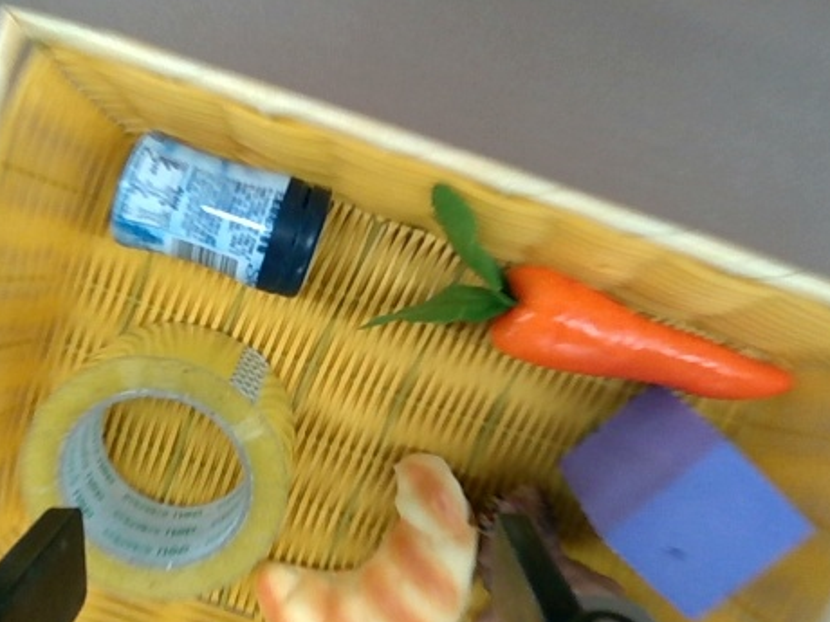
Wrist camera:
How big is the sideways gap from the hand to the tape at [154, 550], and which way? Roughly is fine.
=> 7 cm to the left
Tell me the horizontal and vertical moves to align the end effector with the yellow basket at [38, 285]. Roughly is fine.
=> 12 cm to the left, then 4 cm up
wrist view, fingers at the tape, up or down?
=> Down
